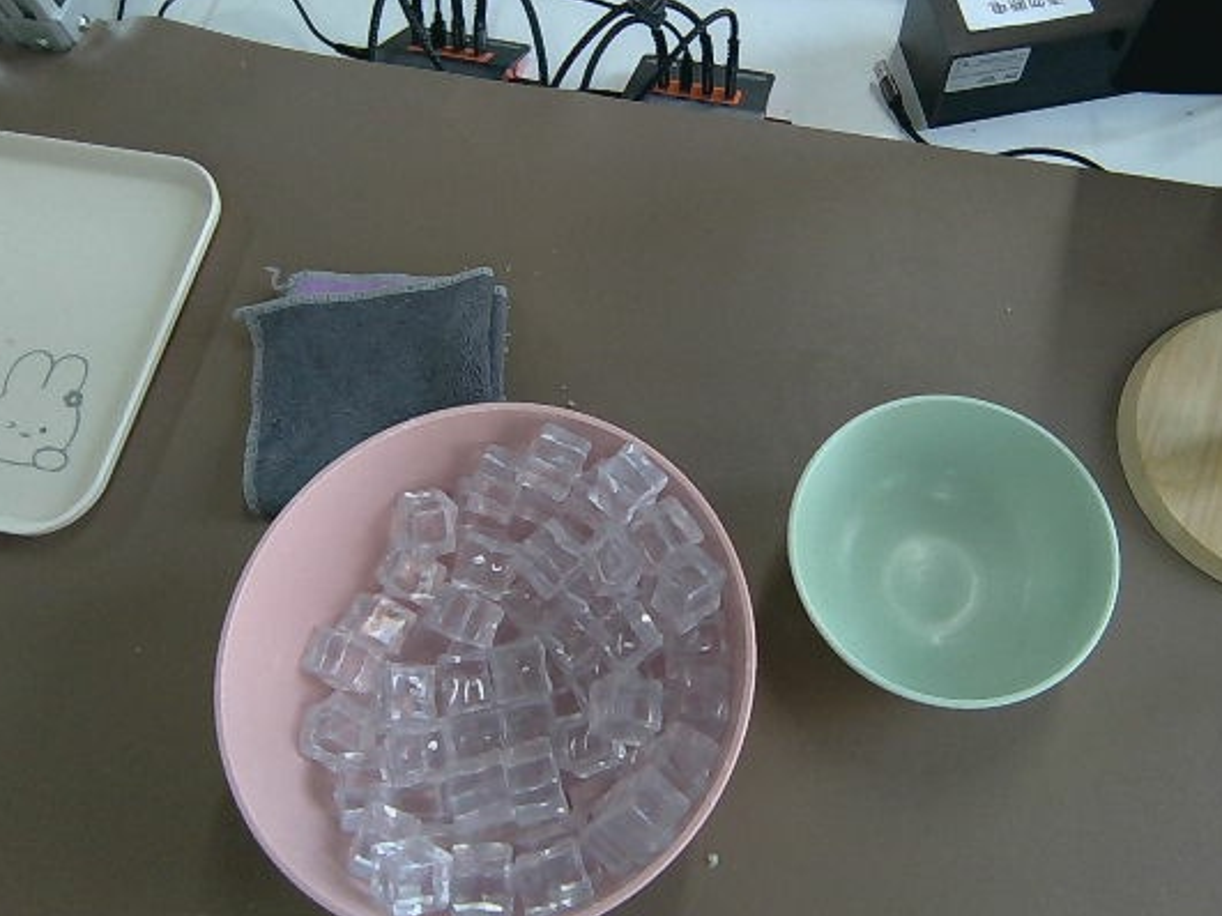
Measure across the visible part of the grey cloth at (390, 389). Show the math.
Real size: about 12.6 cm
Edge pixels: (251, 396), (501, 384)
Size in pixels = sqrt((501 - 251)^2 + (396 - 384)^2) = 250 px
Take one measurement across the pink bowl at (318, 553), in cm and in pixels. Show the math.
Real size: about 19.7 cm
Edge pixels: (217, 675), (753, 675)
Size in pixels = 753 - 217 = 536 px
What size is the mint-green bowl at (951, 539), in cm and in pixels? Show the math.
Real size: about 13.4 cm
Edge pixels: (790, 511), (1114, 591)
Size in pixels = sqrt((1114 - 790)^2 + (591 - 511)^2) = 334 px
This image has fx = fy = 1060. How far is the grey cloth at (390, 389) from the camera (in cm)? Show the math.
Distance from the camera = focal length * real size / size in pixels = 1060 * 12.6 / 250 = 53.4 cm
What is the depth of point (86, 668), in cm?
49.1
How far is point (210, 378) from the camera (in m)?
0.55
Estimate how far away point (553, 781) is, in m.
0.41
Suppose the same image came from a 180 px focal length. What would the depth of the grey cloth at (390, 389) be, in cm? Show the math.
Distance from the camera = focal length * real size / size in pixels = 180 * 12.6 / 250 = 9.1 cm
